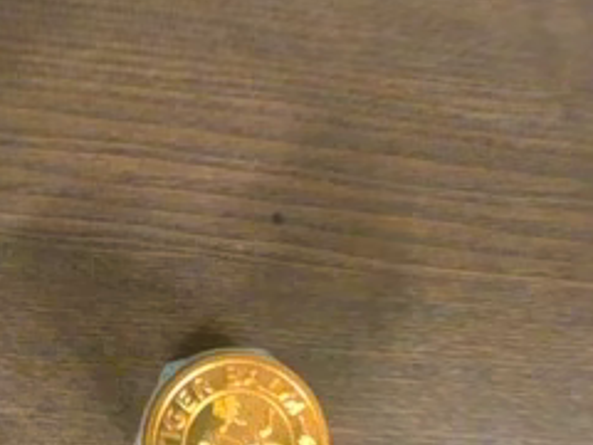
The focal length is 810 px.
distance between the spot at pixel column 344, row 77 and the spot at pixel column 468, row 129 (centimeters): 4.1
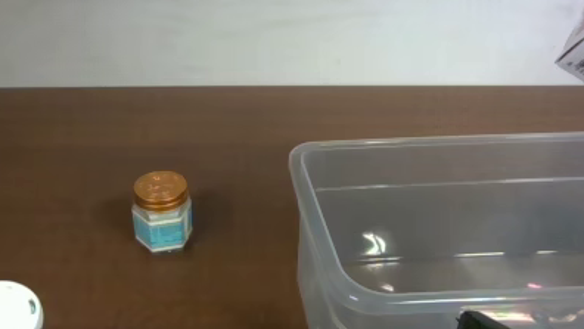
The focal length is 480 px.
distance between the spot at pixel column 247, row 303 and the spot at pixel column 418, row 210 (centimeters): 13.4
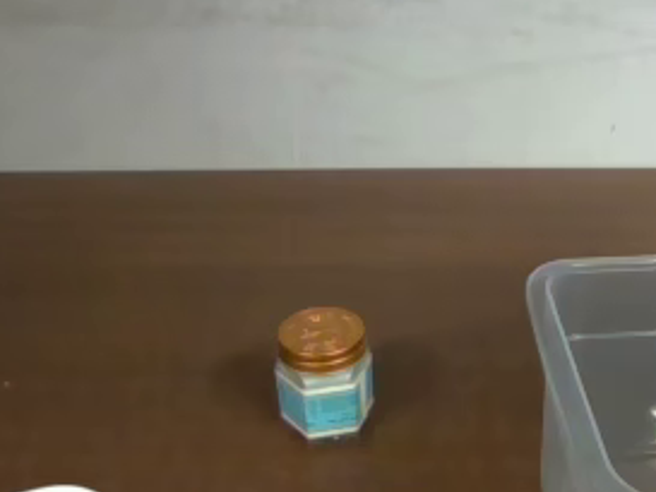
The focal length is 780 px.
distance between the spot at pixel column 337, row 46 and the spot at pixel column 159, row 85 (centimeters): 13.8
